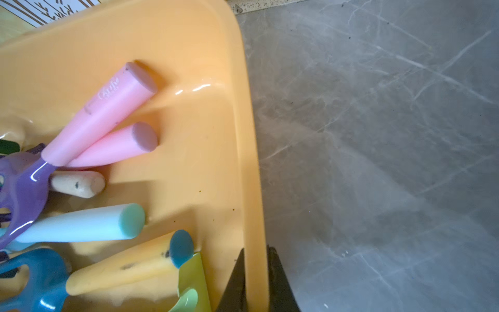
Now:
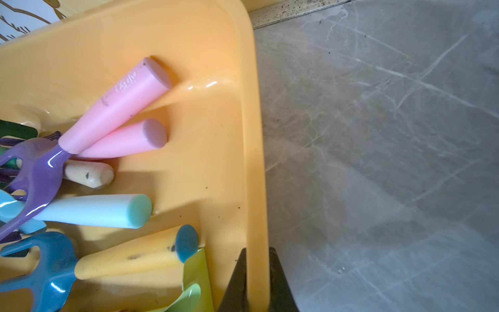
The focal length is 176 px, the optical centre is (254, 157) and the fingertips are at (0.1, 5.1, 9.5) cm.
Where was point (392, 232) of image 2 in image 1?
[398, 221]
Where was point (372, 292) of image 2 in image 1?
[374, 276]
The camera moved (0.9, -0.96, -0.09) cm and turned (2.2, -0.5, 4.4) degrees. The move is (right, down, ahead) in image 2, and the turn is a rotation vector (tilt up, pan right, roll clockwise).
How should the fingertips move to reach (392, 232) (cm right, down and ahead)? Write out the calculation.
Same point in image 1: (398, 221)
Lens distortion: small
With the camera's turn undone = (398, 221) rotated by (-2.2, 0.5, -4.4) degrees = (407, 218)
Parallax in x = 407 - 392 = 15 px
Pixels from centre = 407 - 254 = 153 px
Depth = (focal length * move right - pixels from centre * move ahead) / parallax = (176 * 0.9 - 153 * (-0.09)) / 15 = (158.4 - (-13.77)) / 15 = 172.17 / 15 = 11.5 cm
Right of the camera ≈ 9.1 cm
Down from the camera ≈ 4.6 cm
From the fingertips = (right, down, depth) - fingertips = (9.1, 4.6, 11.5) - (0.1, 5.1, 9.5) = (9.0, -0.5, 2.0) cm
Between the fingers? no
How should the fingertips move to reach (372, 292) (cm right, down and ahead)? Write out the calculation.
Same point in image 1: (374, 276)
Lens distortion: small, but non-square pixels can throw off triangulation
Estimated depth ≈ 11.0 cm
Right of the camera ≈ 7.4 cm
Down from the camera ≈ 7.9 cm
From the fingertips = (right, down, depth) - fingertips = (7.4, 7.9, 11.0) - (0.1, 5.1, 9.5) = (7.3, 2.8, 1.5) cm
Between the fingers? no
